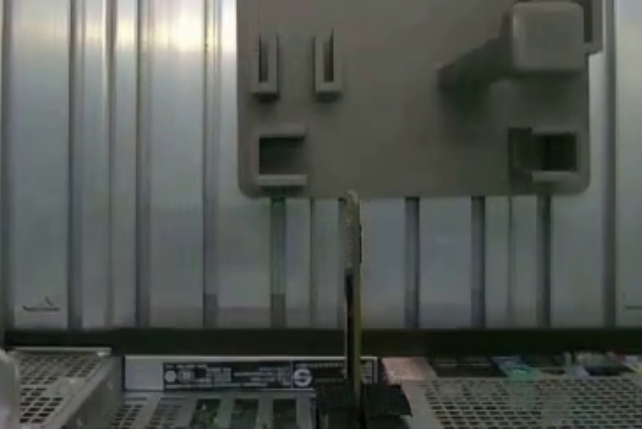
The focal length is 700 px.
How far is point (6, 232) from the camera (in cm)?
40.9
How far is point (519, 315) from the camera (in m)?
0.416
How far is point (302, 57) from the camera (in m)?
0.408
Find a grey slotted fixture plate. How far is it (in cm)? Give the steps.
Pixel: (418, 22)
Edges: (239, 11), (600, 8)
Span in pixels = √((600 − 239)² + (11 − 8)²) = 361 px
Actual span ≈ 20.1 cm
Distance from the camera = focal length × actual span / span in pixels = 700 × 20.1 / 361 = 39.0 cm
